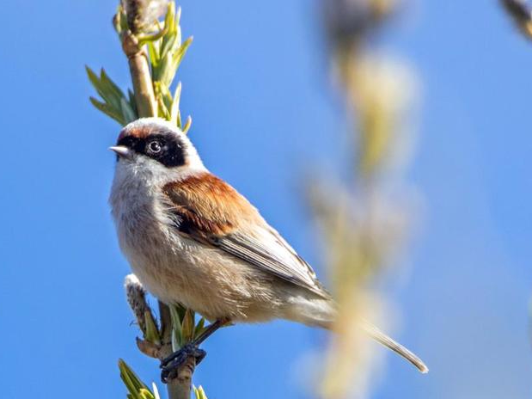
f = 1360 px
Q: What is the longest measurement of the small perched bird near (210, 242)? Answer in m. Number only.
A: 0.10
